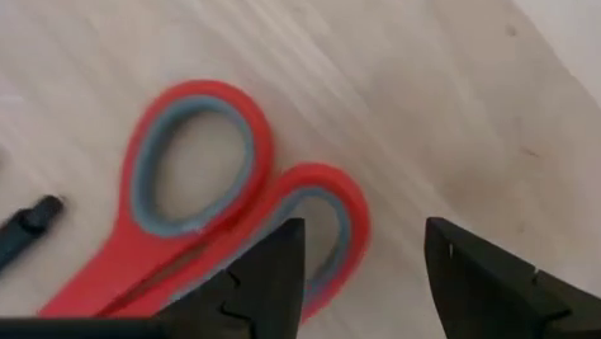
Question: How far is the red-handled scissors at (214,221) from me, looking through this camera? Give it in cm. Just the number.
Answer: 11.6

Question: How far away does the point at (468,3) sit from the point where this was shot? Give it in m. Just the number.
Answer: 0.107

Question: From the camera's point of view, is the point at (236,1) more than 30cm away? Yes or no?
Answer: no

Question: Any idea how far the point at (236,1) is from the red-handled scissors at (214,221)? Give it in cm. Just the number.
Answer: 6.2

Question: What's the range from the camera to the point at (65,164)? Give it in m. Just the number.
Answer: 0.126

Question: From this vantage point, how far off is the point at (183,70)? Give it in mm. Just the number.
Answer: 119

